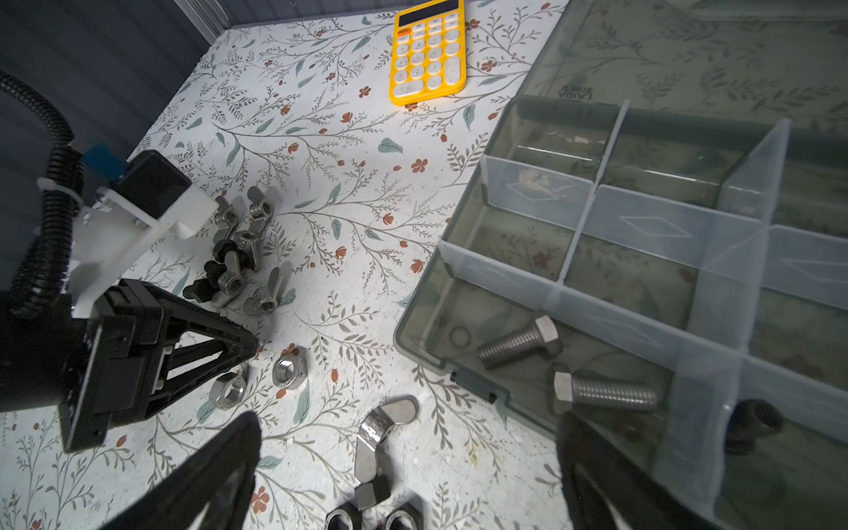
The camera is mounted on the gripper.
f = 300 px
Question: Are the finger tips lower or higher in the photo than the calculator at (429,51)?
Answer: Lower

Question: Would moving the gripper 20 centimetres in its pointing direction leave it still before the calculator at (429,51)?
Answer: Yes

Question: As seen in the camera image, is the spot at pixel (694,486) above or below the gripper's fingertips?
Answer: Below

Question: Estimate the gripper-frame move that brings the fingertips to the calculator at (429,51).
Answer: Right by 2.8 centimetres, up by 13.1 centimetres, forward by 33.4 centimetres

